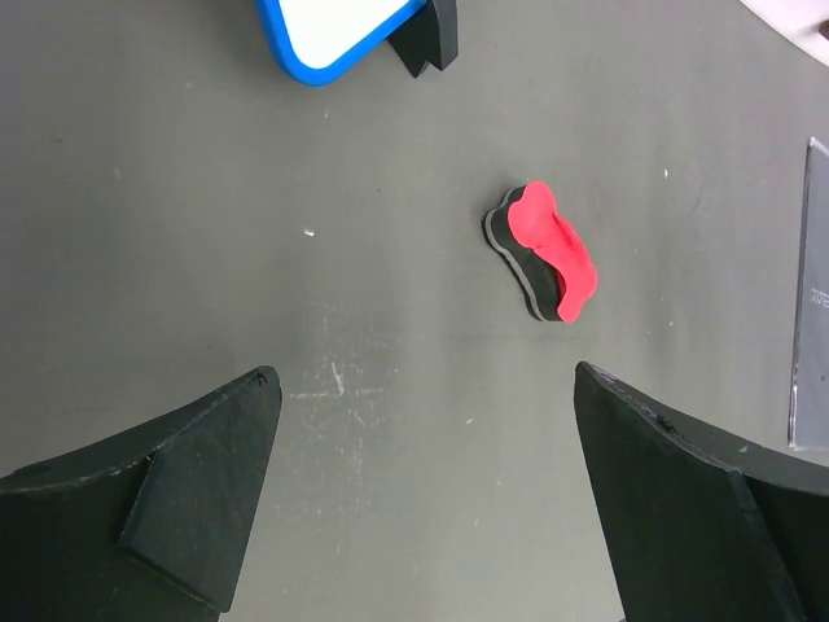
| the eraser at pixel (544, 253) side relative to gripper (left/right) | Right |
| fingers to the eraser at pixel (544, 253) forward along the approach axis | 10.5 centimeters |
